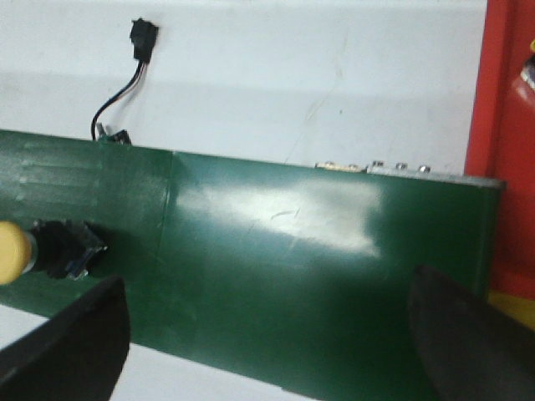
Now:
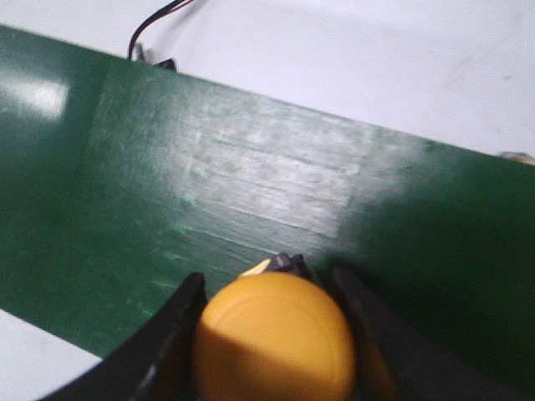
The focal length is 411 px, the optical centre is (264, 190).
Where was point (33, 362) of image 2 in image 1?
hidden
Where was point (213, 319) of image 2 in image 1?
moved
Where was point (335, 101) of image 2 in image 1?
[237, 143]
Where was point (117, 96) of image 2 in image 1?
[84, 166]
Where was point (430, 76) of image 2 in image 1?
[294, 117]
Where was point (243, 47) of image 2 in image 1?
[171, 115]
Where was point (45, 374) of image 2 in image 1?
hidden
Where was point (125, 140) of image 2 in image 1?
[93, 194]
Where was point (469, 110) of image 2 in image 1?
[322, 136]
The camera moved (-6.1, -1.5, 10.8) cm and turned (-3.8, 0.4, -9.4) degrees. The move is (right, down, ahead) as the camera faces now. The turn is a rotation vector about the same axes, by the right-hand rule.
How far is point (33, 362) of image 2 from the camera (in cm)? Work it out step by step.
In image 1: hidden, so can't triangulate
Estimated depth ≈ 29.9 cm
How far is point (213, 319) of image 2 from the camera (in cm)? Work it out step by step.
In image 1: it moved, so can't triangulate
Estimated depth ≈ 8.9 cm
